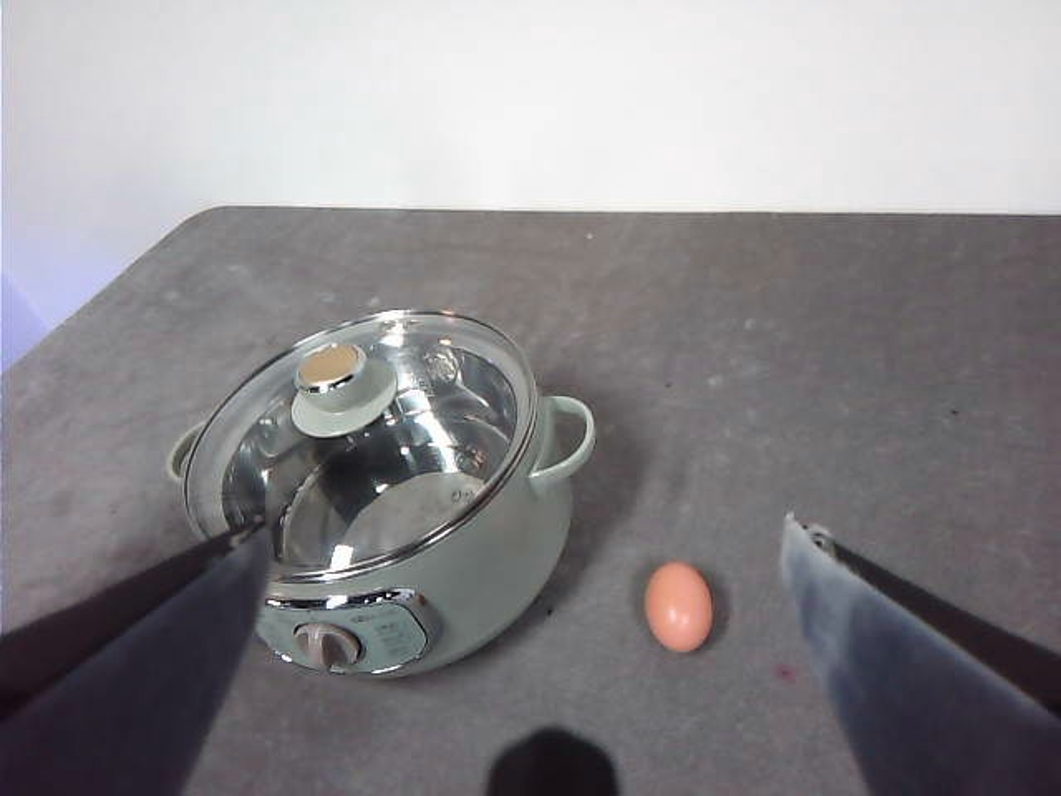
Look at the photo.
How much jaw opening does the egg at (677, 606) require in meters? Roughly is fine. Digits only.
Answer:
0.04
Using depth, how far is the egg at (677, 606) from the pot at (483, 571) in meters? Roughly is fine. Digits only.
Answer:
0.12
